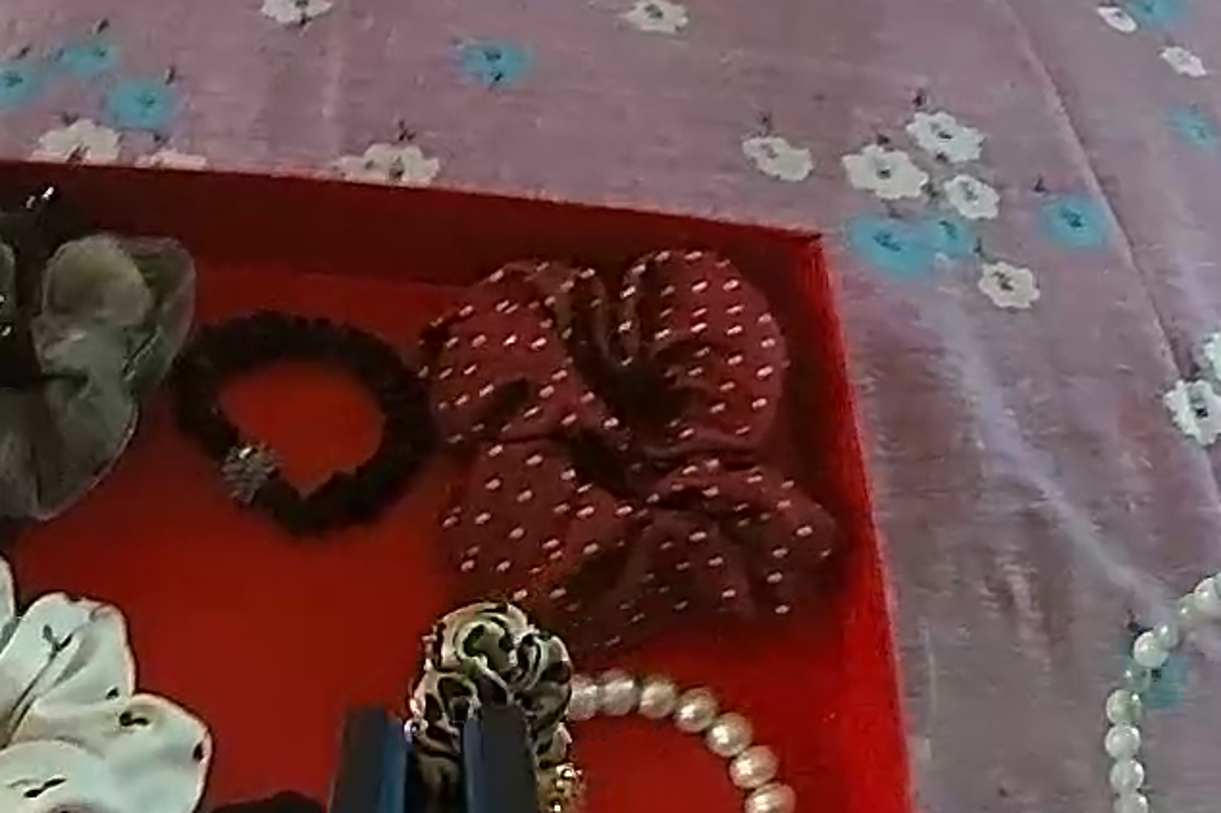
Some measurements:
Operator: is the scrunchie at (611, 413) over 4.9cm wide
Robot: Yes.
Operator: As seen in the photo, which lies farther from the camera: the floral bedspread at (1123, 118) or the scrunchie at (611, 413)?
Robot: The floral bedspread.
